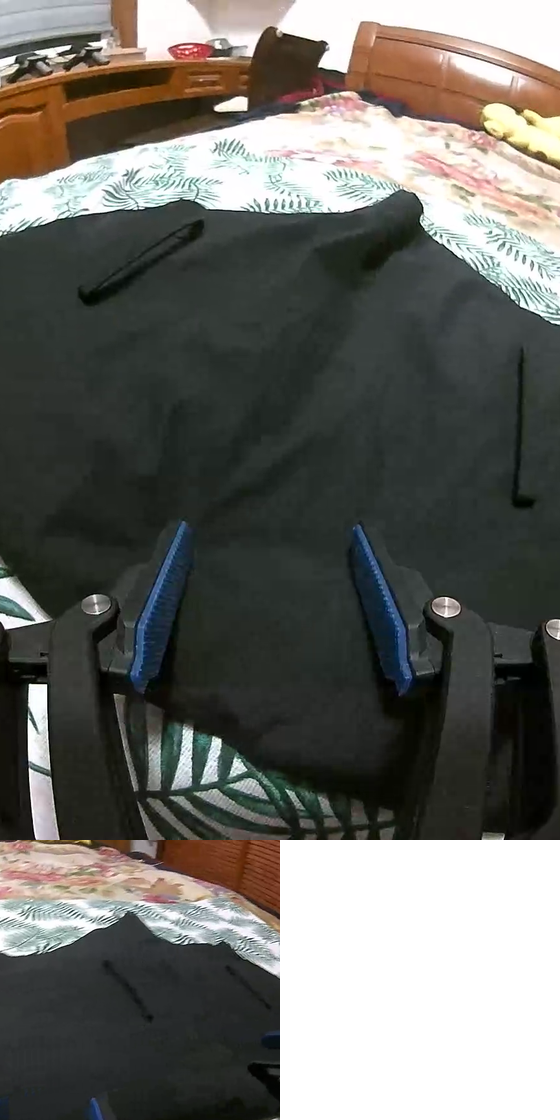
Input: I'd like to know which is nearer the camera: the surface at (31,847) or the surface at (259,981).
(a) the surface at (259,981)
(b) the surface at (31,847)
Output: (a) the surface at (259,981)
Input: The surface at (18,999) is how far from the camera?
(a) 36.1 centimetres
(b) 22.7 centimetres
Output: (b) 22.7 centimetres
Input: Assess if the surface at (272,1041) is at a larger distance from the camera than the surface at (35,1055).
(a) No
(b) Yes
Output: (b) Yes
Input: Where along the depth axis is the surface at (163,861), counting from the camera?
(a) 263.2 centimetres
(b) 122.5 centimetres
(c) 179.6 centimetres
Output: (c) 179.6 centimetres
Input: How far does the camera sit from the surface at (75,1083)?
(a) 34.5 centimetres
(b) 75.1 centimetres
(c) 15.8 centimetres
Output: (c) 15.8 centimetres
